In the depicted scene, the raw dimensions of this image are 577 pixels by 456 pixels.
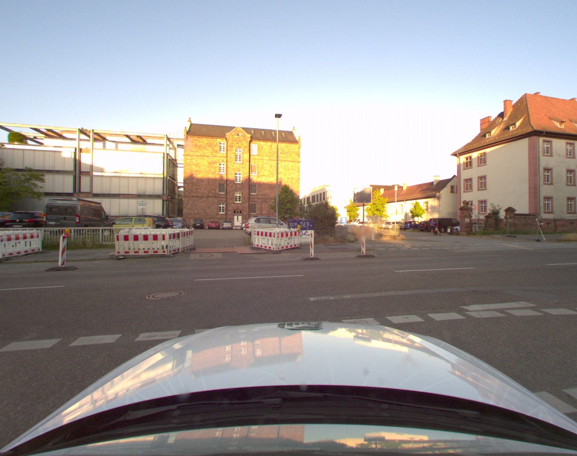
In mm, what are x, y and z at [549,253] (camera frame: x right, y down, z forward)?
(11931, 1168, 12314)

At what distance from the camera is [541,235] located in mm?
23789

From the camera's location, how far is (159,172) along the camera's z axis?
49.9m

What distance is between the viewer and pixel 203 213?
5203 centimetres

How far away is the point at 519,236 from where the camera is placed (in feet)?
78.1

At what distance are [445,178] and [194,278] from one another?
5109 cm

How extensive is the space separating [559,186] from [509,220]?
13914mm

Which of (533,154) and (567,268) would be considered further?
(533,154)

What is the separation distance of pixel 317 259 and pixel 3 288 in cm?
925

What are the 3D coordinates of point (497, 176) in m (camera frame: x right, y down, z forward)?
(27.20, -6.60, 34.88)

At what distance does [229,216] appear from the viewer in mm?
52371

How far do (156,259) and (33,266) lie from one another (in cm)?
401

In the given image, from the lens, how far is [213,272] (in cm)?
832

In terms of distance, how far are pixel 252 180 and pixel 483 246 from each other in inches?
1697

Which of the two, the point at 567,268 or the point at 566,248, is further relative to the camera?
the point at 566,248

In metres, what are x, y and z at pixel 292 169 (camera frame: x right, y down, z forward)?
(0.71, -11.73, 55.26)

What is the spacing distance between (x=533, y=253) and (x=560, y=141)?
29.9 metres

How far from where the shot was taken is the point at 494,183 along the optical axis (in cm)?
3520

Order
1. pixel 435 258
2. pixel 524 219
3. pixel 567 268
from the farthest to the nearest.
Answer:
pixel 524 219
pixel 435 258
pixel 567 268

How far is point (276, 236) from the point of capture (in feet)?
46.5

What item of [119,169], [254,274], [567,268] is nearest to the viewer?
[254,274]

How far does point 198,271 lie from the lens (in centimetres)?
860
